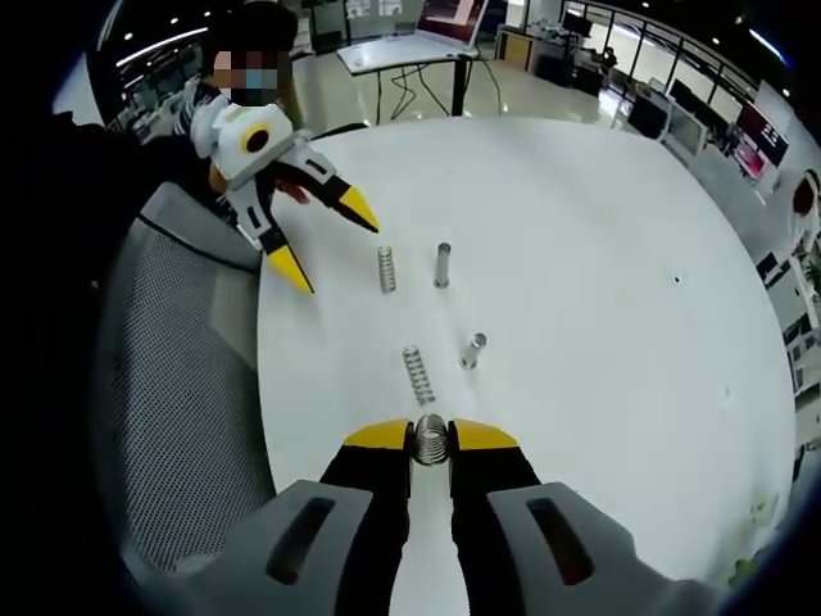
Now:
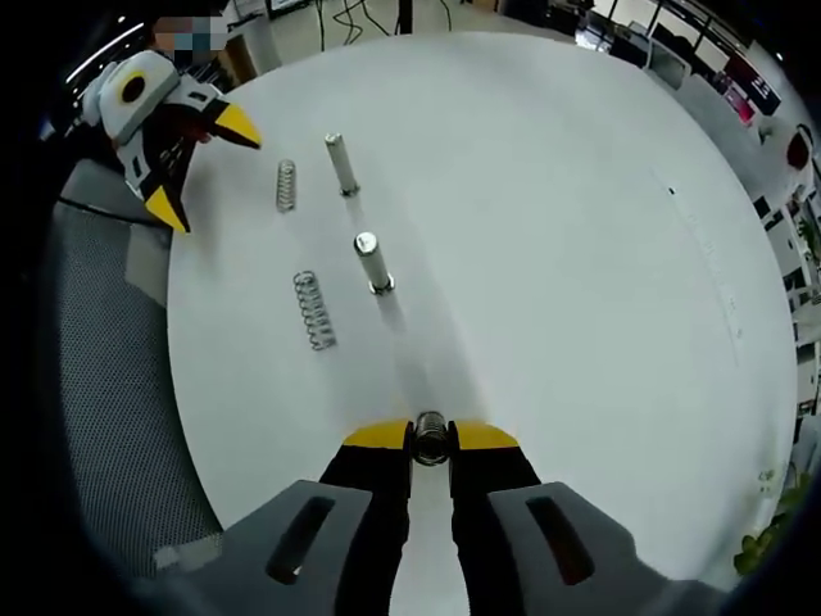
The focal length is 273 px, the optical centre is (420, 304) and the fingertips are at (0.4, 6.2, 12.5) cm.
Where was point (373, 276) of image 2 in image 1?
[465, 355]
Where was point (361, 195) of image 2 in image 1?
[449, 288]
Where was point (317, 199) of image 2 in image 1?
[414, 285]
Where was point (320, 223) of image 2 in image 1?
[419, 307]
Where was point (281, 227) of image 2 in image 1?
[384, 304]
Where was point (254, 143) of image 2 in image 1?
[373, 227]
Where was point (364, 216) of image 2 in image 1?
[454, 306]
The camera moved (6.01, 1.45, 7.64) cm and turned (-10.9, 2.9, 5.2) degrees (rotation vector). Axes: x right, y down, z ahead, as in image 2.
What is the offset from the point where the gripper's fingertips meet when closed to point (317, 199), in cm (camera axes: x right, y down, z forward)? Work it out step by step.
Same point in image 1: (414, 285)
Lens distortion: too large to triangulate
Depth by eye: about 20.2 cm
Right of the camera: about -8.5 cm
Down from the camera: about -8.6 cm
From the fingertips = (right, down, depth) - fingertips = (-8.5, -8.6, 20.2) - (0.4, 6.2, 12.5) = (-8.9, -14.8, 7.7) cm
Between the fingers? no
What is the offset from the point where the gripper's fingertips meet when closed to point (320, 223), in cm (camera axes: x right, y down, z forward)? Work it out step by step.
Same point in image 1: (419, 307)
Lens distortion: too large to triangulate
Depth by eye: about 19.4 cm
Right of the camera: about -7.8 cm
Down from the camera: about -6.2 cm
From the fingertips = (right, down, depth) - fingertips = (-7.8, -6.2, 19.4) - (0.4, 6.2, 12.5) = (-8.2, -12.4, 6.9) cm
Between the fingers? no
